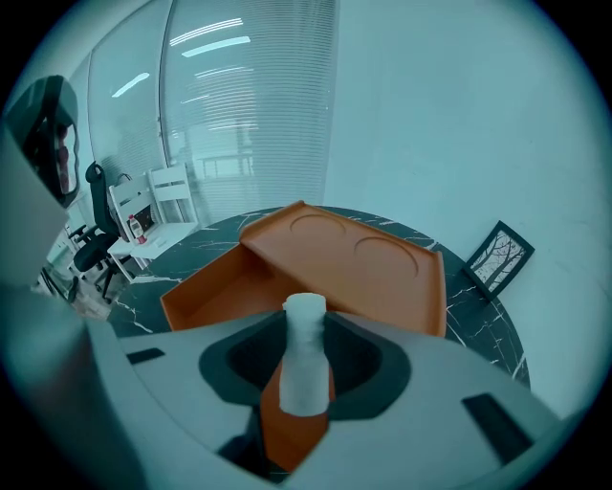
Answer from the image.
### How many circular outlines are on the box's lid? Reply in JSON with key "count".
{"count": 2}

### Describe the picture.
A gripper holds a white object over a dark marbled round table with an orange box on it, with chairs and blinds in the background.

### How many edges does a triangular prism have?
A triangular prism has nine edges.

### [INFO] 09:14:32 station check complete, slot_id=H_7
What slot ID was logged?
H_7

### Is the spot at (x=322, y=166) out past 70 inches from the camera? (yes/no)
No

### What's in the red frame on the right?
The frame is black; it shows bare trees.

